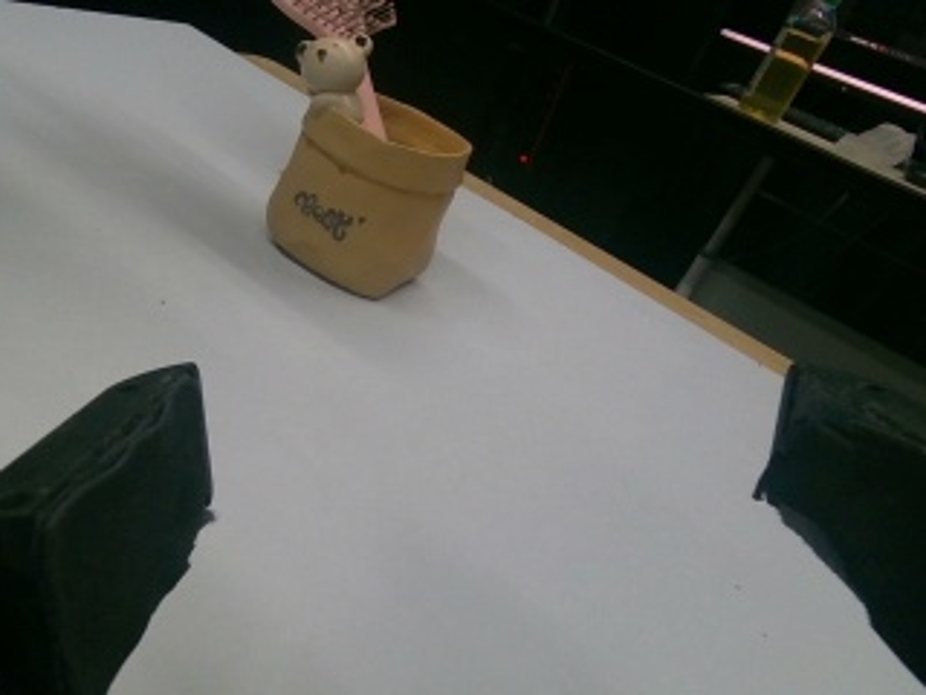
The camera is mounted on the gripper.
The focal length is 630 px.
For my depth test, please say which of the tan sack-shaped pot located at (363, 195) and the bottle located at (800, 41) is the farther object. bottle
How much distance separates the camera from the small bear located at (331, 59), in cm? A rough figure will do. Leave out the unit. 26
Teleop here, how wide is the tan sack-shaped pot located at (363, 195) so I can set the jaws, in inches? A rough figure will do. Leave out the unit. 3
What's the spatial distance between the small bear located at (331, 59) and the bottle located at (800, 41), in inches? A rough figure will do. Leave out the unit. 44
